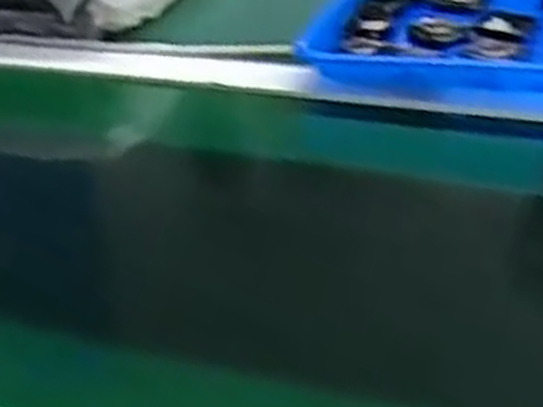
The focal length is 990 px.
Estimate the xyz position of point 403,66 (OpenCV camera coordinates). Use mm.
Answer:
(98, -102, 740)

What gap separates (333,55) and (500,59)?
120mm

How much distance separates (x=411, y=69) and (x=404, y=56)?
0.011 metres

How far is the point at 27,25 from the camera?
2.861 ft

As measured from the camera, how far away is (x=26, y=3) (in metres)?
0.848

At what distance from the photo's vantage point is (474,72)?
0.725 m

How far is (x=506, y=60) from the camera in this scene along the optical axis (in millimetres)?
716

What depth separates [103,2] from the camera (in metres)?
0.826

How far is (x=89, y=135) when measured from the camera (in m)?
0.880

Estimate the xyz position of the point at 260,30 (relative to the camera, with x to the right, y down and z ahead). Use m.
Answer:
(-0.012, -0.173, 0.991)

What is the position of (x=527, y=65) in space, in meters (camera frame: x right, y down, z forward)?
(0.181, -0.098, 0.710)

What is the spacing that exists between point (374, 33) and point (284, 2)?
252 millimetres

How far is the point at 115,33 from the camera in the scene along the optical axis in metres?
0.862

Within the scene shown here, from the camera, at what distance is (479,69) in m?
0.724

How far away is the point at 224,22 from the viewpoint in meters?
0.958
